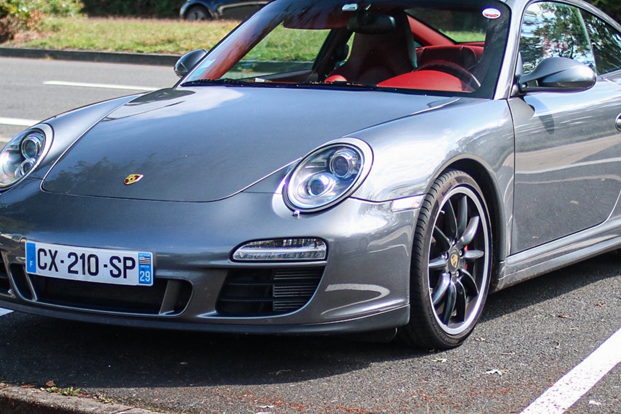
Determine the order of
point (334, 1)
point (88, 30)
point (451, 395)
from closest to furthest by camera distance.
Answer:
point (451, 395) → point (334, 1) → point (88, 30)

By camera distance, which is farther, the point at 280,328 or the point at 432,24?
the point at 432,24

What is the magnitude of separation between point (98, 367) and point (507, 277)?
5.69 ft

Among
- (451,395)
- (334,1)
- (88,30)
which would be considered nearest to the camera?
(451,395)

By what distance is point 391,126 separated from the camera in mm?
4844

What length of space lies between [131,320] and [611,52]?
10.2ft

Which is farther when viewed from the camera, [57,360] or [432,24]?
[432,24]

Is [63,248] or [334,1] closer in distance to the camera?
[63,248]

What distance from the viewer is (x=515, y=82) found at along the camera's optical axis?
5.48 m

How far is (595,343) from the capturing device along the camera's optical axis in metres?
5.08

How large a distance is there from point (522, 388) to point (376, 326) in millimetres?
560

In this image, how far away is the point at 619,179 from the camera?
5.99m

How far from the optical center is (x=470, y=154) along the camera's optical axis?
16.2ft

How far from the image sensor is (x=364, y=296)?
455 centimetres

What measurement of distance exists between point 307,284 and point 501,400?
0.78 m

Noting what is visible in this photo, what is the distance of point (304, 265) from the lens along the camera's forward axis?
4447 millimetres

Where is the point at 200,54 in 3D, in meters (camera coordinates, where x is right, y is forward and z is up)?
(-0.56, 6.33, 0.77)

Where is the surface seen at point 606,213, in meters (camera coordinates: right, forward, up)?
(1.37, 5.92, -0.03)

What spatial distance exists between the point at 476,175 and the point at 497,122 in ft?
0.89

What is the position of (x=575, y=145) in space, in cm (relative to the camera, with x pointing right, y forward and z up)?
(118, 566, 28)

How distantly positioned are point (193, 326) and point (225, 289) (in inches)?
6.8

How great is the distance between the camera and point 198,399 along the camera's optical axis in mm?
4310

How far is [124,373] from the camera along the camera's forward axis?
15.1 ft
